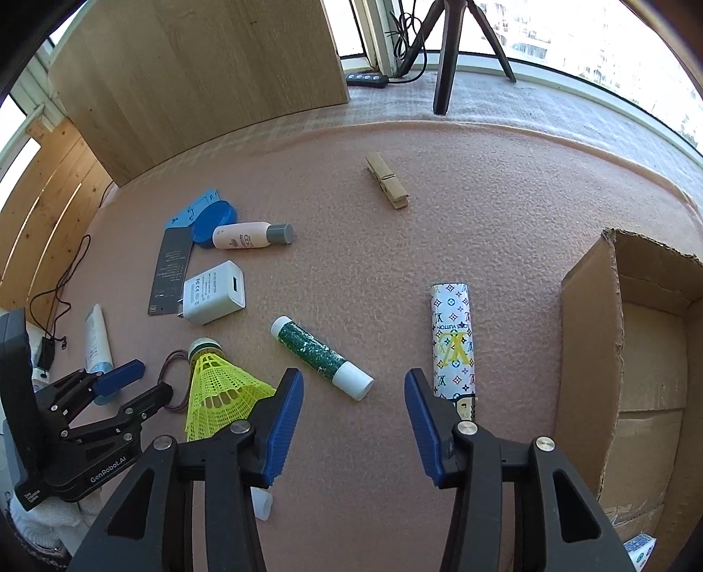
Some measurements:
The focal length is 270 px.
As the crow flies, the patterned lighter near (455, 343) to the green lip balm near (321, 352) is seventy millimetres.
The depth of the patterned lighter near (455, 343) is one hundred thirty-one millimetres.
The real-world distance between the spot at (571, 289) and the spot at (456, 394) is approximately ninety millimetres.
